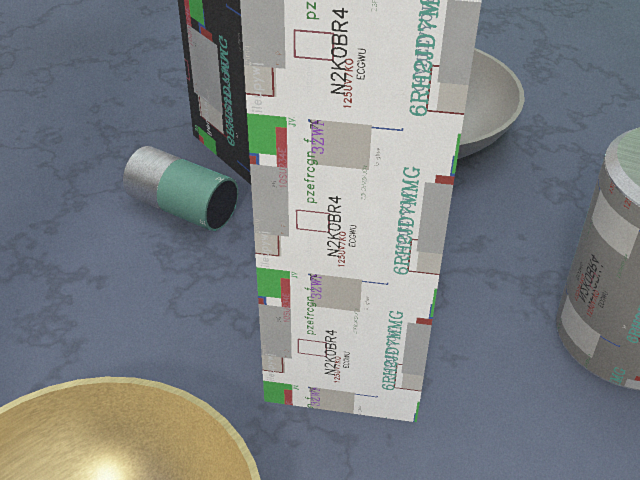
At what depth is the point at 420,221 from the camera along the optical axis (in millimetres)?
286

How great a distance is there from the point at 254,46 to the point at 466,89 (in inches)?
2.69

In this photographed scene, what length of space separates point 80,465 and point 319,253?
0.138m

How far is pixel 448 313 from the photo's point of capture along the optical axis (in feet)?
1.372

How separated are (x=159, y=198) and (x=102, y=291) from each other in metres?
0.065

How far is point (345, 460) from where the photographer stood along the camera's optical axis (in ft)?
1.151

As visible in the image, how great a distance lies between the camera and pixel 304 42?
24.6 cm

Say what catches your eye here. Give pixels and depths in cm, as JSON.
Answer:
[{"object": "battery", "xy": [181, 187], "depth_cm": 45.0}]

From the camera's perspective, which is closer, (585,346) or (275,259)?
(275,259)

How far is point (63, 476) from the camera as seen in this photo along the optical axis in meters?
0.330

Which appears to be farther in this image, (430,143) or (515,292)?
(515,292)

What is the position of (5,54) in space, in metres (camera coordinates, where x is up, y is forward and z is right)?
(0.146, 0.621, -0.248)

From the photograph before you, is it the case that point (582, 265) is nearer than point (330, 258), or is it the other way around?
point (330, 258)

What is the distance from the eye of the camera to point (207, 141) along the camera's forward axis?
52.4 centimetres

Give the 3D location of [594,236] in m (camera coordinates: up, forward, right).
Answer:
(0.002, 0.352, 0.123)

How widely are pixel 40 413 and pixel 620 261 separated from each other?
0.829 ft

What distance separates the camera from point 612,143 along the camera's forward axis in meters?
0.350

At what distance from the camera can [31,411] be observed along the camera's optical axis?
1.058 feet
